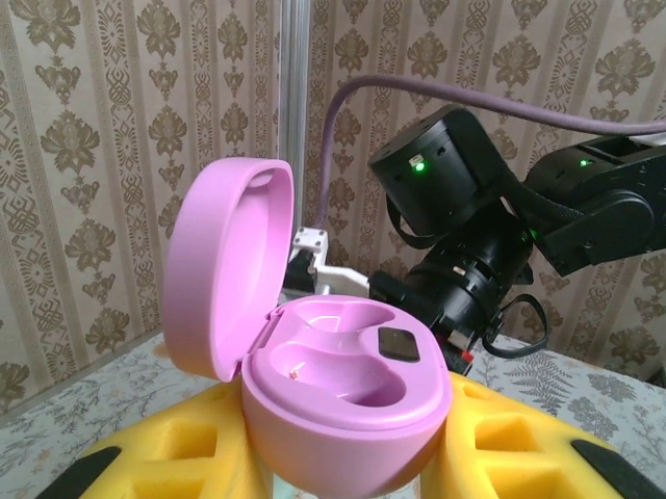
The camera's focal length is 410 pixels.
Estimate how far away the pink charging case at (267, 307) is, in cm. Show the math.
True span ≈ 6.5 cm
Opposite edges: (182, 207), (413, 477)
Span in the image = sqrt((413 - 182)^2 + (477 - 207)^2) = 355 px
Depth = focal length * true span / span in the image = 410 * 6.5 / 355 = 7.5 cm
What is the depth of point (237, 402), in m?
0.080
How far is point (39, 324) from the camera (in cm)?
50.5
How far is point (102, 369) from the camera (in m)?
0.548
